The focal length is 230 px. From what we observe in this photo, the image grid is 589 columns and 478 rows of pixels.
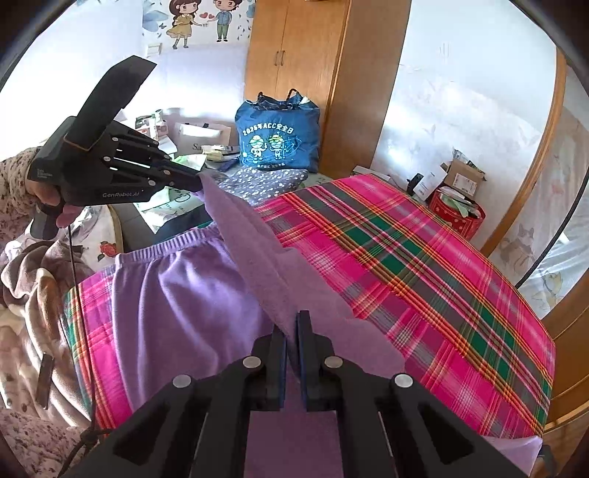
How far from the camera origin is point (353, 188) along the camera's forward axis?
0.498 meters

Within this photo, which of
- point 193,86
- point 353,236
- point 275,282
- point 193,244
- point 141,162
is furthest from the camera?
point 193,86

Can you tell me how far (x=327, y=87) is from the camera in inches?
32.39

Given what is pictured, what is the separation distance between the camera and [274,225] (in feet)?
1.208

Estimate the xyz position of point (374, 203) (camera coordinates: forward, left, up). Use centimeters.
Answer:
(46.6, -18.0, 11.9)

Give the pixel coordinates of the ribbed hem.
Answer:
[162, 249]

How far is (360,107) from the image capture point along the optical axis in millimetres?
1010

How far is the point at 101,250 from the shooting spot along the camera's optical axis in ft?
2.100

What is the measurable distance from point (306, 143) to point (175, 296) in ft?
2.233

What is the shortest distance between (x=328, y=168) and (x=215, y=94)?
3.157 ft

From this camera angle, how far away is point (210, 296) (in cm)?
25.1

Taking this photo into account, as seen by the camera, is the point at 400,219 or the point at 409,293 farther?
the point at 400,219

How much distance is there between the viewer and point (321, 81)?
0.823 m

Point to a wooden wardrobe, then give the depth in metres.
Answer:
(305, 73), 0.855 metres

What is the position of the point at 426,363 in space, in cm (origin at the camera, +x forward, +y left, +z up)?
(22.9, -17.2, -13.6)

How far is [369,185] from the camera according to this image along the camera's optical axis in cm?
52.5

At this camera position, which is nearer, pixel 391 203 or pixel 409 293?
pixel 409 293

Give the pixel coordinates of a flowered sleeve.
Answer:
[15, 180]

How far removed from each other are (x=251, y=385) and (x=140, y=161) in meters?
0.230

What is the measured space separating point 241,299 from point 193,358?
87 mm
